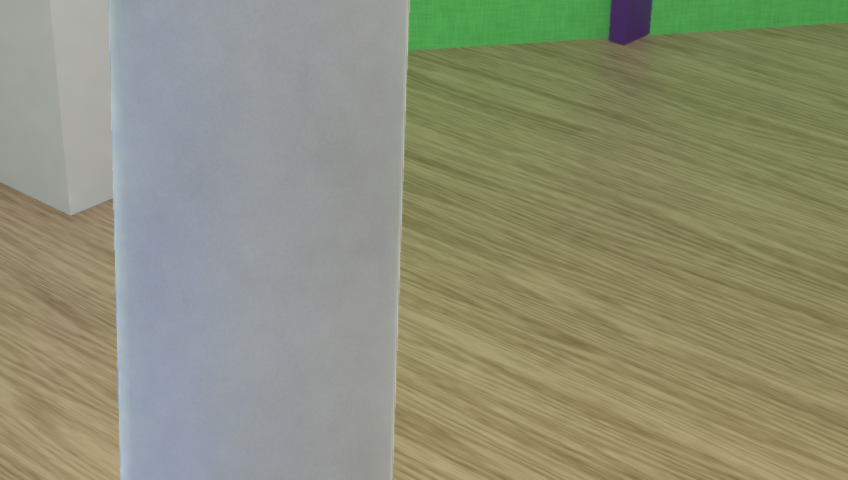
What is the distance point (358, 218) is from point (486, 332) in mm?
2177

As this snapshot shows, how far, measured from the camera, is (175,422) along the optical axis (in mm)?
435

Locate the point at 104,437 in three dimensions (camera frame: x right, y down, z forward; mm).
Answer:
(-456, 282, 2315)

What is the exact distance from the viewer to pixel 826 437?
2340 mm

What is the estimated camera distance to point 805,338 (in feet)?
8.493

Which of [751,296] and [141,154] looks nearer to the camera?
[141,154]

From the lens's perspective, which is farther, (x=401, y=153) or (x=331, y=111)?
(x=401, y=153)

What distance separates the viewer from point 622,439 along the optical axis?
232.8cm

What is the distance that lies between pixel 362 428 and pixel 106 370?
6.845 ft

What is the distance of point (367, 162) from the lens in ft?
1.382

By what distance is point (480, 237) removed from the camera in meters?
2.888

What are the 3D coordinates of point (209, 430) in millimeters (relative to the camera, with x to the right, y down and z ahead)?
(-57, 51, 433)

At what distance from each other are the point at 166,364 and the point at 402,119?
9.1 centimetres

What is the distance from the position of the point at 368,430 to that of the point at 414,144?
2807 millimetres

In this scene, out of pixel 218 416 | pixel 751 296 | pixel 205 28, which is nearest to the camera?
pixel 205 28

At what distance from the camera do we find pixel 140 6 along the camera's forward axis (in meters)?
0.406

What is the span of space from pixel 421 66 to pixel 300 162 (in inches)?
127.65

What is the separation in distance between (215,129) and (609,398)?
206.3 cm

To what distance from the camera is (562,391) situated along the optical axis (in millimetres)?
2440

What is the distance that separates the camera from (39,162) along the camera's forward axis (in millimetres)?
2942

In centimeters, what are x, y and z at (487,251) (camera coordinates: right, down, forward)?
(11.1, 2.0, 284.0)

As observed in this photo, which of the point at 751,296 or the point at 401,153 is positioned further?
the point at 751,296

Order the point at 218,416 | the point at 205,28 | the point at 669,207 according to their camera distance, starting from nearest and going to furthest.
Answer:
the point at 205,28 < the point at 218,416 < the point at 669,207
